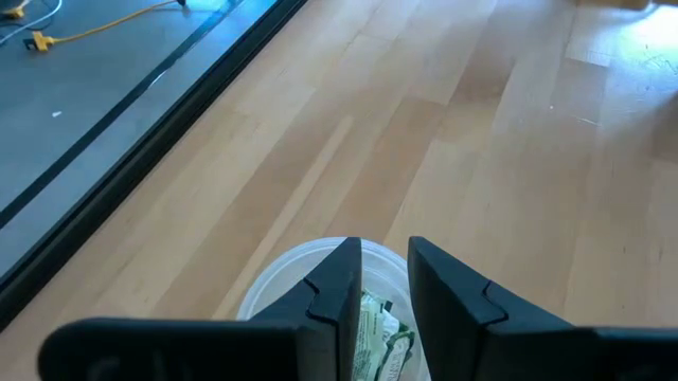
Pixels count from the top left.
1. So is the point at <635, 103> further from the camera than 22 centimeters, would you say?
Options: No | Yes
Yes
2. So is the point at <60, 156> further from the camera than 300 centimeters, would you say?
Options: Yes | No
No
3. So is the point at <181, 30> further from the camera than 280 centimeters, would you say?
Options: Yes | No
No
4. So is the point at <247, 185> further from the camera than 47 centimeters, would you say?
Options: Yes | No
No
